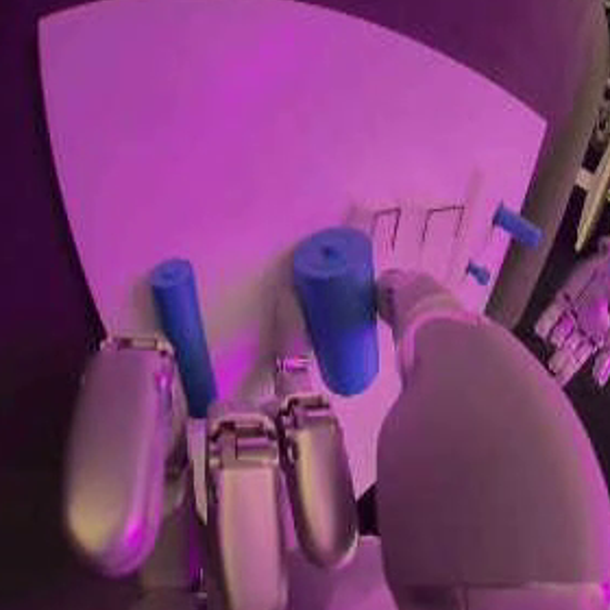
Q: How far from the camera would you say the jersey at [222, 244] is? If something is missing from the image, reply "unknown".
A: unknown
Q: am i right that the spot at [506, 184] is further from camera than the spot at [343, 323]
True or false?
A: true
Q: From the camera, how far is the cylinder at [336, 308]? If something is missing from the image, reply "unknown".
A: 11.3 cm
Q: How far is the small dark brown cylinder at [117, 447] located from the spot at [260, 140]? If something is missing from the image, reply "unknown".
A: unknown
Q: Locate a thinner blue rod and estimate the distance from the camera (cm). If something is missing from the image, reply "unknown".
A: [179, 336], 9.0 cm
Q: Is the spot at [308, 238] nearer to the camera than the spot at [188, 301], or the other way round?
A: the spot at [188, 301]
